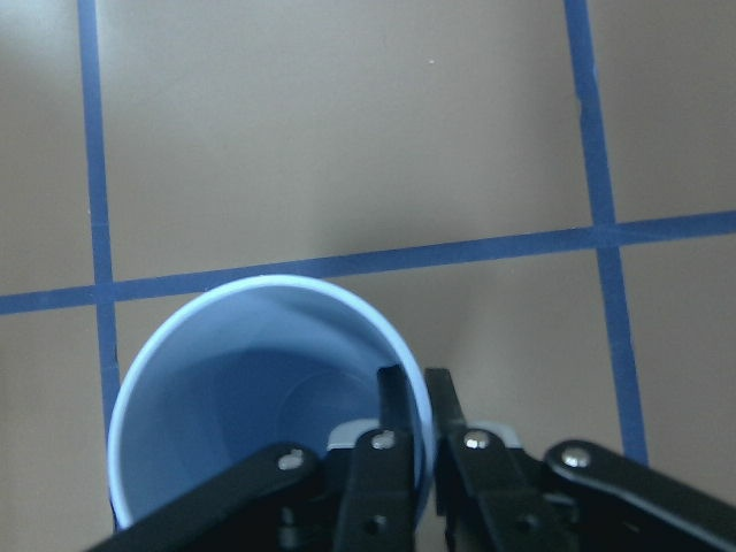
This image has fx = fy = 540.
* **the spot at (x=222, y=336) depth:** 17.3cm
* **the spot at (x=638, y=99) range from camera:** 23.5cm
* **camera depth of the spot at (x=661, y=205):** 23.2cm
* **camera-to-spot at (x=133, y=67) distance:** 26.6cm
* **depth at the spot at (x=311, y=383):** 22.8cm
* **the spot at (x=329, y=358)/the spot at (x=130, y=506) closer to camera:** The spot at (x=130, y=506)
* **the spot at (x=329, y=358) → the spot at (x=638, y=99) length:** 17.4cm
